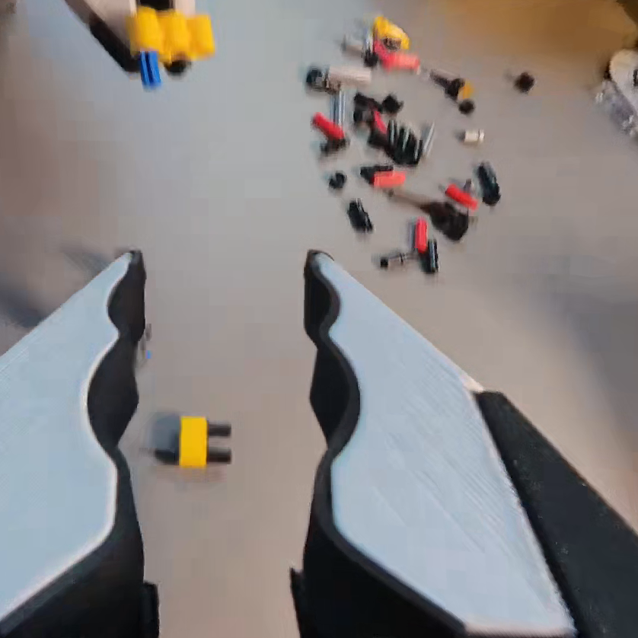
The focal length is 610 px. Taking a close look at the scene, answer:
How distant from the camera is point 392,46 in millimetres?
334

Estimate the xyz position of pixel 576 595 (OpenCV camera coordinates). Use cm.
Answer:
(2.6, 3.0, 7.0)

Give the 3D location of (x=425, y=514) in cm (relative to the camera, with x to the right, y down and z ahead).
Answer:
(1.2, 2.4, 7.7)

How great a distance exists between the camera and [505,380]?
251 mm

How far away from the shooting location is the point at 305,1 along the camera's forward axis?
13.01 inches

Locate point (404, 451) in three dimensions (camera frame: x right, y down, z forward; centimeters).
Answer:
(1.1, 1.8, 8.6)

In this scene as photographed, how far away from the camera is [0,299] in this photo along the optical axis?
0.188 metres

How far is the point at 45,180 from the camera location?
21.7 centimetres

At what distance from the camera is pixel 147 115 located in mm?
251

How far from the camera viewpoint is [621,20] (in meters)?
0.442

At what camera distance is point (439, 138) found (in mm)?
313

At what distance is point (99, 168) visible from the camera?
228 millimetres
